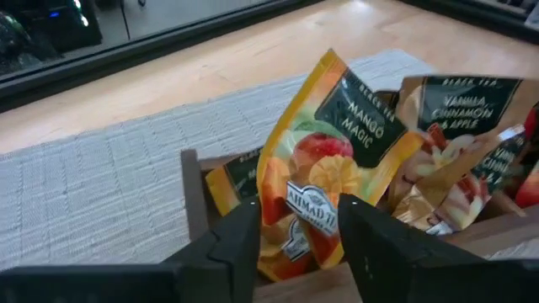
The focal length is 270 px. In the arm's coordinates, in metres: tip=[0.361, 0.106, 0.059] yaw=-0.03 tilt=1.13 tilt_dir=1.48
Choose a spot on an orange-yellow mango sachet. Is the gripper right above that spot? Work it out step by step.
Orange-yellow mango sachet: pixel (324, 180)
Spot straight below the gripper: (296, 201)
Offset right in the image ≈ 0.009 m
Offset up in the image ≈ 0.003 m
Image right, in the arm's axes = (cos(yaw), sin(yaw)) = (cos(-0.03), sin(-0.03)) = (1.000, -0.030)
Image up, in the arm's axes = (-sin(yaw), cos(yaw)) = (0.030, 1.000)
Move = offset right × image right + offset up × image up = 0.009 × (1.000, -0.030) + 0.003 × (0.030, 1.000) = (0.009, 0.003) m
Target = tip + move = (0.361, 0.106) + (0.009, 0.003) = (0.370, 0.109) m
Distance to move = √(0.009² + 0.003²) = 0.009 m
Lined up (within 0.02 m)? 0.009 < 0.02, so yes
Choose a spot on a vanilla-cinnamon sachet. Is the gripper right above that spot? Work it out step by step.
Vanilla-cinnamon sachet: pixel (450, 143)
Spot straight below the gripper: (296, 201)
Offset right in the image ≈ 0.071 m
Offset up in the image ≈ 0.027 m
Image right, in the arm's axes = (cos(yaw), sin(yaw)) = (cos(-0.03), sin(-0.03)) = (1.000, -0.030)
Image up, in the arm's axes = (-sin(yaw), cos(yaw)) = (0.030, 1.000)
Move = offset right × image right + offset up × image up = 0.071 × (1.000, -0.030) + 0.027 × (0.030, 1.000) = (0.072, 0.025) m
Target = tip + move = (0.361, 0.106) + (0.072, 0.025) = (0.433, 0.131) m
Distance to move = √(0.072² + 0.025²) = 0.076 m
Lined up (within 0.02 m)? 0.076 ≥ 0.02, so no
